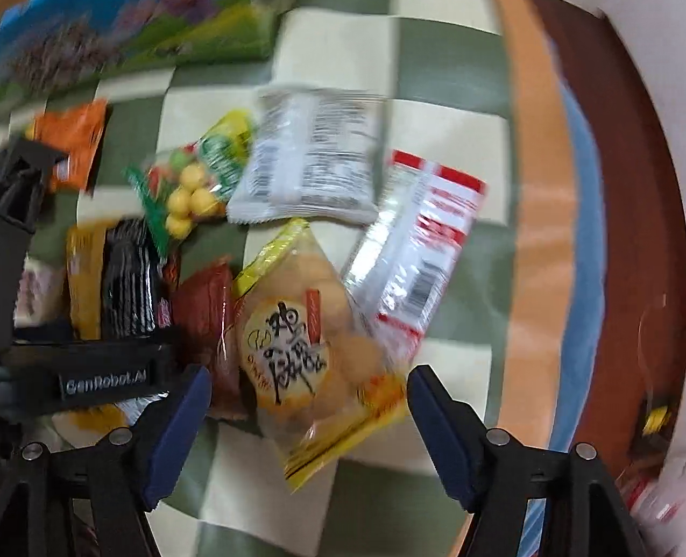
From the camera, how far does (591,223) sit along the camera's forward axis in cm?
18.7

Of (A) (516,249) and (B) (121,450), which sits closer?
(B) (121,450)

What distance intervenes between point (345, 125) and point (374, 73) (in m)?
0.04

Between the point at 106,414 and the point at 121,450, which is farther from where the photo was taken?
the point at 106,414

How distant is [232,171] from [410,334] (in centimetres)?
14.0

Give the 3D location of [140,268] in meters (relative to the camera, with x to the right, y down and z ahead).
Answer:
(-0.128, -0.007, 0.182)

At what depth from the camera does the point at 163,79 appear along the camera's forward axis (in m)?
0.19

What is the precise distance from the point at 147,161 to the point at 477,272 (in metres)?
0.22

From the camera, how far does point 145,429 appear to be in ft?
0.22

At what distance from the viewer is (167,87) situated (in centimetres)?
19.2

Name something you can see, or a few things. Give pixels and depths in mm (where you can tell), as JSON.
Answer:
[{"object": "red-and-white packet", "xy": [417, 251], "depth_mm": 184}, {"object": "yellow rice cracker bag", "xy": [304, 341]}]

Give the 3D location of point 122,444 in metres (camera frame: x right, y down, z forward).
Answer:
(-0.052, 0.040, 0.060)

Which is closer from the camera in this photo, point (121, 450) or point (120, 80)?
point (121, 450)

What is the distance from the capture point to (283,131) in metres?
0.18

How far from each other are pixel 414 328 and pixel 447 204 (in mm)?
74

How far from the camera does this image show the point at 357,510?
0.565 feet

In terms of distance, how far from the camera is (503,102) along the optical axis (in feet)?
0.59

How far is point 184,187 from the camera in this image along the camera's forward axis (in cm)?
18.5
